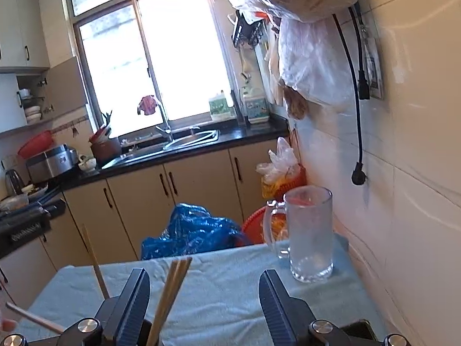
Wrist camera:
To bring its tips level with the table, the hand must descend 9.5 inches.
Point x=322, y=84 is 12.4 inches above the table.
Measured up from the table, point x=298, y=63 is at 14.7 inches.
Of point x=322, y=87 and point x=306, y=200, point x=322, y=87 is higher.
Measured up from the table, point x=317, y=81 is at 12.7 inches.
